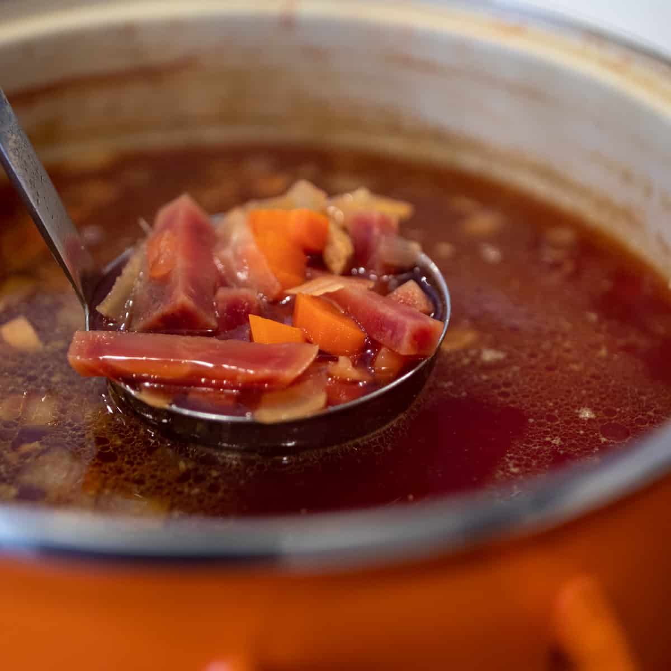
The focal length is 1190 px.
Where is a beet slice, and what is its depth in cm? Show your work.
Location: (187, 359)
Endpoints: (67, 353), (307, 365)
Size in pixels = sqrt((307 - 67)^2 + (365 - 353)^2) = 240 px
Physical size: about 5.5 cm
Distance from the camera = focal length * physical size / size in pixels = 1190 * 5.5 / 240 = 27.3 cm
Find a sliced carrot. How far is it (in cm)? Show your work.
Location: (294, 225)
Endpoints: (249, 213), (328, 235)
Size in pixels = sqrt((328 - 249)^2 + (235 - 213)^2) = 82 px
Physical size: about 2.1 cm
Distance from the camera = focal length * physical size / size in pixels = 1190 * 2.1 / 82 = 30.5 cm
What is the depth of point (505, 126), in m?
0.39
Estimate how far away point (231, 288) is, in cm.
29.8
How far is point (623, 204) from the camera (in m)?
0.36
